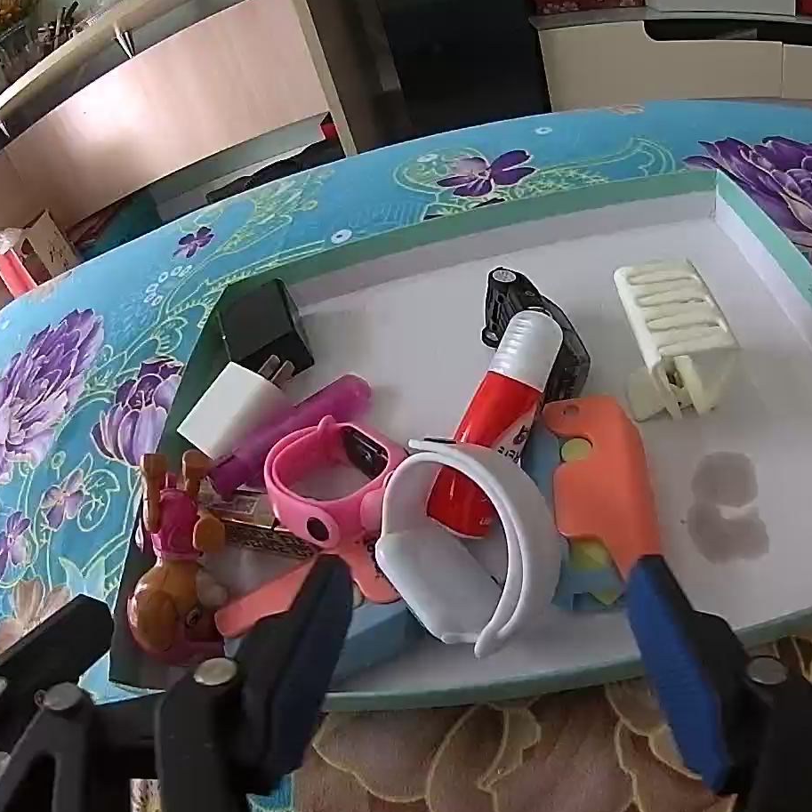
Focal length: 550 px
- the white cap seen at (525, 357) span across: 1.8 centimeters
